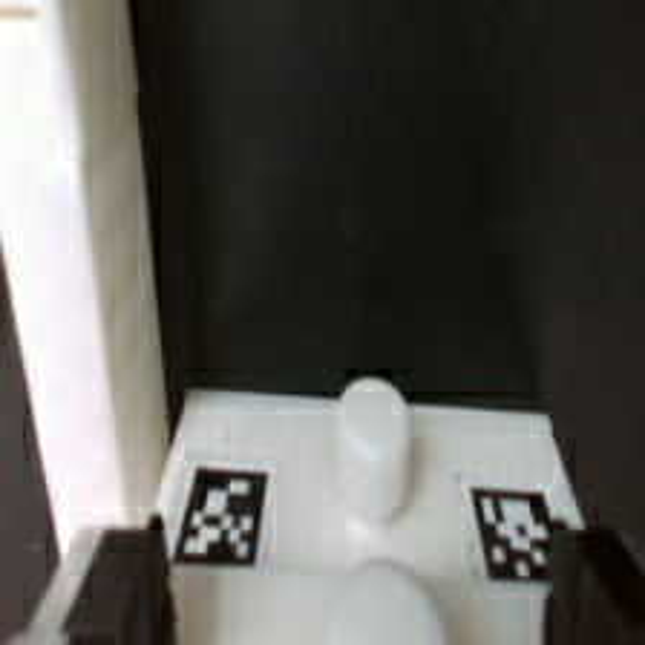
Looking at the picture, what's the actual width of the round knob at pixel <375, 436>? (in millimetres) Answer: 18 mm.
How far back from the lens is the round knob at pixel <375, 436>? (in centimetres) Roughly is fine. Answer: 11 cm.
